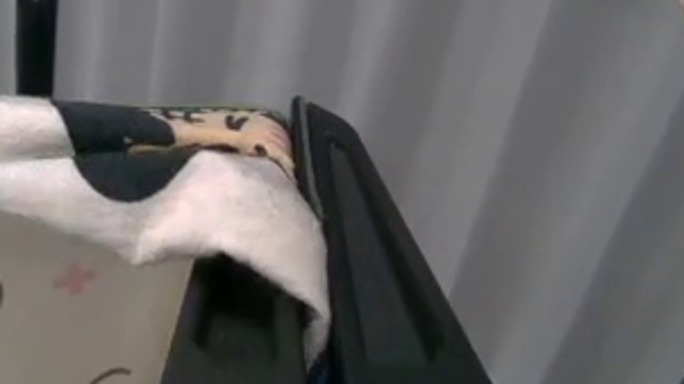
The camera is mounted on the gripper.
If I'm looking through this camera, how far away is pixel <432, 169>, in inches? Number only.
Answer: 51.2
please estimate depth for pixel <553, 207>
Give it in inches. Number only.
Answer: 49.3
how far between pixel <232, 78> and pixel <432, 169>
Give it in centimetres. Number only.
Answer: 40.3
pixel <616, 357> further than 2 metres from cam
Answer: Nope
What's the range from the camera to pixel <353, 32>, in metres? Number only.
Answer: 1.242
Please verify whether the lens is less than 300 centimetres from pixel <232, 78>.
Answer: Yep
